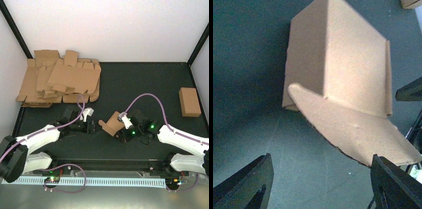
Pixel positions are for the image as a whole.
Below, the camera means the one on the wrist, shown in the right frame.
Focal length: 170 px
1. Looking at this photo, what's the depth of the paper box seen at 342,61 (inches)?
5.6 in.
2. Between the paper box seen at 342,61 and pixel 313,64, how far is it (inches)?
0.9 in.
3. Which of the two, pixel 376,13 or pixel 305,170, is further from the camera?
Pixel 376,13.
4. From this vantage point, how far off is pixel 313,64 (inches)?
5.4 in.
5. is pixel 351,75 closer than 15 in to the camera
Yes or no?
Yes.
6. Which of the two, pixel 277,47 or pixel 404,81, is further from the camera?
Pixel 404,81.
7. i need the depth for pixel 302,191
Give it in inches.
6.8 in.
